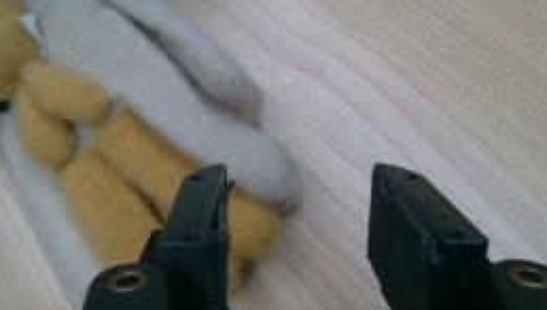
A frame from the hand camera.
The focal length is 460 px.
straight-line distance the spot at (386, 81) to the toy near (119, 83): 0.105 m
measured depth of the spot at (499, 75): 0.191 m
depth offset the spot at (386, 81) relative to the toy near (119, 83): 0.042 m
how much farther the spot at (331, 228) is than the spot at (414, 300): 0.087 m
camera-to-spot at (168, 139) distance: 0.150 m
depth reading for the spot at (408, 285): 0.081 m
